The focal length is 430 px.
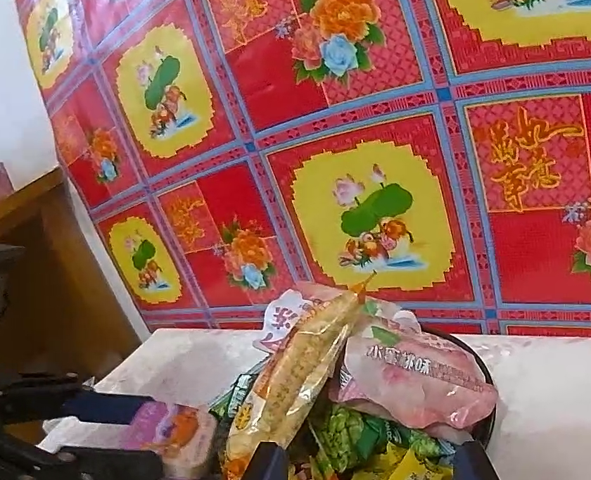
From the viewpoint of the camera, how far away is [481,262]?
25.2cm

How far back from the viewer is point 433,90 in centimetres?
22.5

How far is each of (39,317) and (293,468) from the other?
27.20 inches

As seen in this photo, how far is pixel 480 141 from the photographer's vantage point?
22.1cm

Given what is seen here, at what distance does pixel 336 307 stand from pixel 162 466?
0.112m

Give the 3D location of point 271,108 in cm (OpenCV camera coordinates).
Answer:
(-1.8, -9.2, 29.0)

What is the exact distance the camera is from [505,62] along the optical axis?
0.636ft

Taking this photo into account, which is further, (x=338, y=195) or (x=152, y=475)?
(x=338, y=195)

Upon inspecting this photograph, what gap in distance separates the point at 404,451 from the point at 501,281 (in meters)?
0.143

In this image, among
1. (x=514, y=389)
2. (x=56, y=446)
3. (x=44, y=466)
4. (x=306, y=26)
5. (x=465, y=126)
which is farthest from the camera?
(x=56, y=446)

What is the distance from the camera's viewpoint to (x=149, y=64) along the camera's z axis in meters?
0.331

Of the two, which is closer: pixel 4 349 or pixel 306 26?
pixel 306 26

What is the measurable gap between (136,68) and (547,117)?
31.5 cm

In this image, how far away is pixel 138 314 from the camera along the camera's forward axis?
1.798ft

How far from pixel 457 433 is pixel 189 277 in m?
0.336

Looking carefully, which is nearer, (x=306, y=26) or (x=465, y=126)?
(x=465, y=126)

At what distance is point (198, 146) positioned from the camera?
344 mm

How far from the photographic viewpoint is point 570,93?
7.08 inches

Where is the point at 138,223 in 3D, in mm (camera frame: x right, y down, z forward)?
(-168, -24, 444)

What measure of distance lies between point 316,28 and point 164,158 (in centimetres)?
18.9

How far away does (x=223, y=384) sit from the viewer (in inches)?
12.48

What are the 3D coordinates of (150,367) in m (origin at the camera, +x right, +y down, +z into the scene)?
(-0.146, 0.117, 0.398)

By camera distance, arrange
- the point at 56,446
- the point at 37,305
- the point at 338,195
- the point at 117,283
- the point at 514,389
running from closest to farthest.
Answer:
the point at 514,389
the point at 338,195
the point at 56,446
the point at 117,283
the point at 37,305
